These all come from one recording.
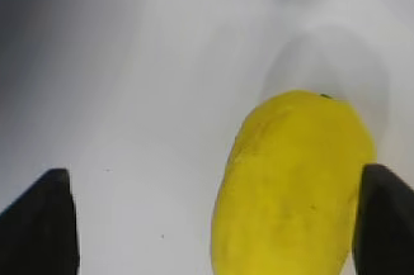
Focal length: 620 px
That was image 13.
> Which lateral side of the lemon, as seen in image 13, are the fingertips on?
Left.
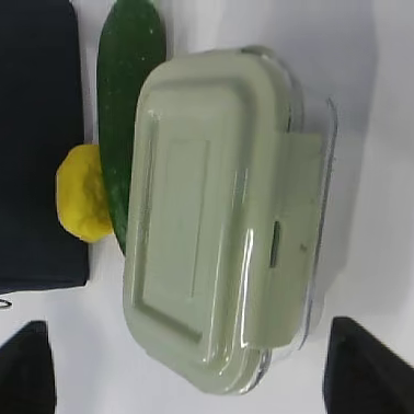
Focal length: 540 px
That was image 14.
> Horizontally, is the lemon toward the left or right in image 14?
Left.
